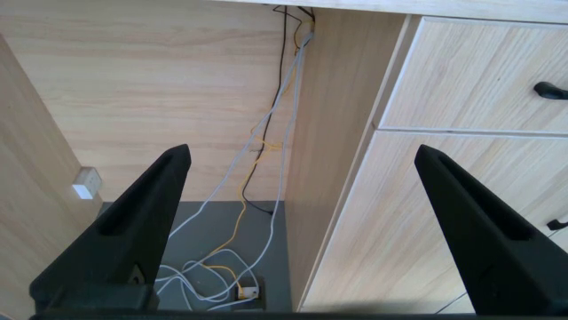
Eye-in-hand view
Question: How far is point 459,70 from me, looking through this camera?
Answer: It's roughly 31.2 centimeters from the lens.

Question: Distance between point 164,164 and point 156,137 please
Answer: ~90.5 centimeters

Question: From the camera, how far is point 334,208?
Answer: Its depth is about 50.0 centimeters.

